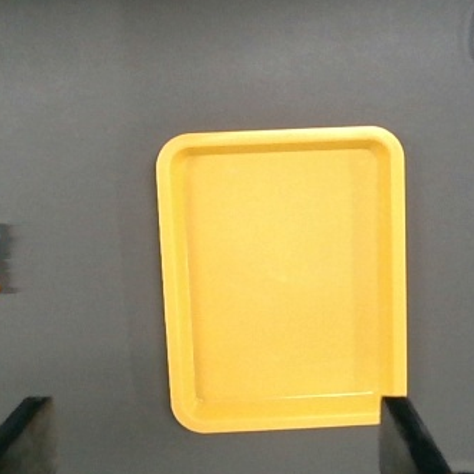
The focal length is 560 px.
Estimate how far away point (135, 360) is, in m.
0.64
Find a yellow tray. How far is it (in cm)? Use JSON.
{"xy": [282, 222], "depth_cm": 62.5}
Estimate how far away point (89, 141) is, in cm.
61.6
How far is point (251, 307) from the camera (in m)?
0.64
